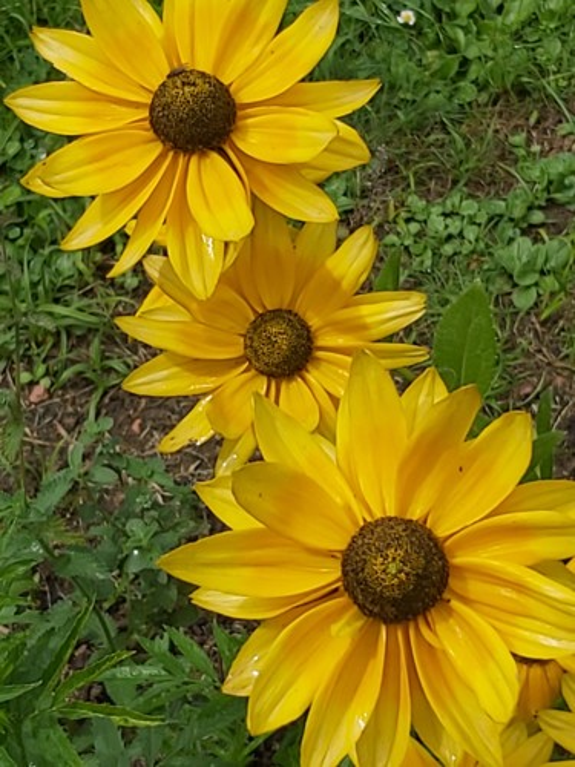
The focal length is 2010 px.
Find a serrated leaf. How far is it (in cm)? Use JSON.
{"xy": [466, 341], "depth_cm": 50.9}
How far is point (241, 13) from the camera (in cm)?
49.6
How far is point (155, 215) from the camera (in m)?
0.500
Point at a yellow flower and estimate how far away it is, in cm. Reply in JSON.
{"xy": [269, 332], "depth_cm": 51.5}
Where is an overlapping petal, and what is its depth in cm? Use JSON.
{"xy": [252, 565], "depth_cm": 44.9}
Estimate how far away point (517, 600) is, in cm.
43.8
